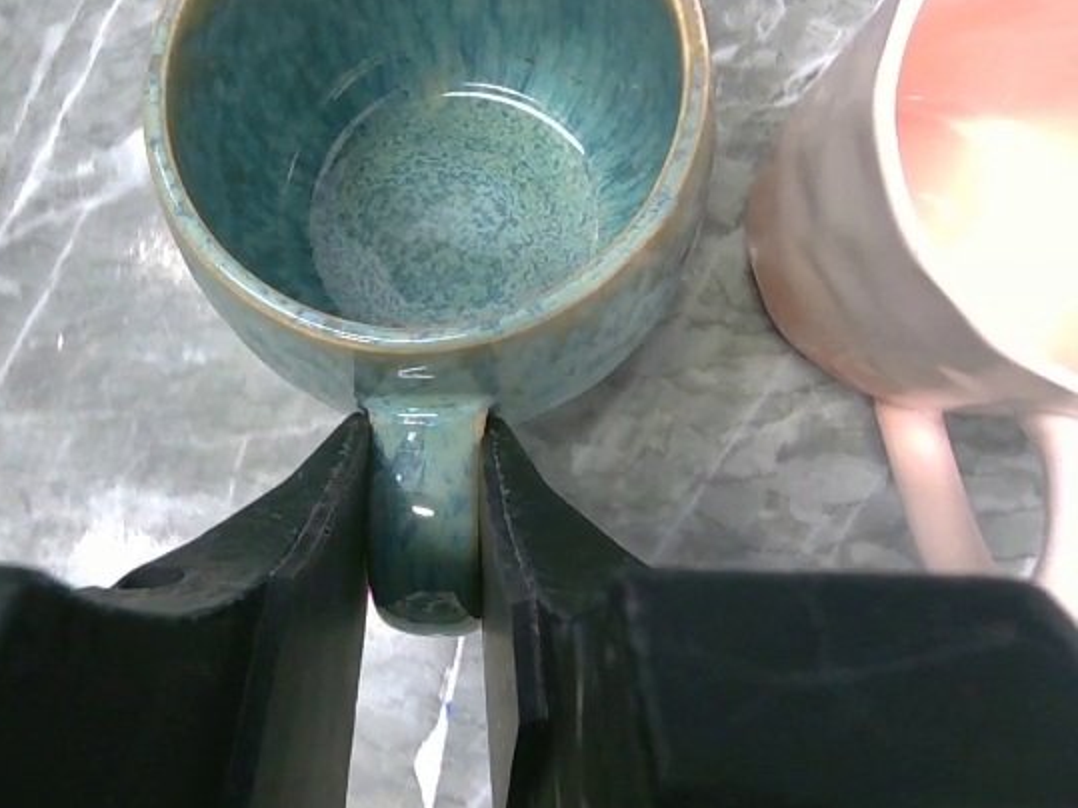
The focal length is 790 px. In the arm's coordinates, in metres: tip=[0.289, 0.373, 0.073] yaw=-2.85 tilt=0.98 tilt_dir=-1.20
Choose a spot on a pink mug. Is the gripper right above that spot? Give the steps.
Pink mug: pixel (939, 185)
Going straight down, the gripper lands at: (424, 437)
Offset right in the image: about 0.121 m
Offset up in the image: about 0.063 m
Image right, in the arm's axes = (cos(yaw), sin(yaw)) = (cos(-2.85), sin(-2.85)) = (-0.958, -0.287)
Image up, in the arm's axes = (-sin(yaw), cos(yaw)) = (0.287, -0.958)
Move = offset right * image right + offset up * image up = 0.121 * (-0.958, -0.287) + 0.063 * (0.287, -0.958) = (-0.098, -0.095) m
Goal = tip + move = (0.289, 0.373) + (-0.098, -0.095) = (0.191, 0.278) m
Length of the move = sqrt((-0.098)^2 + (-0.095)^2) = 0.136 m
Lined up (within 0.02 m)? 0.136 >= 0.02, so no
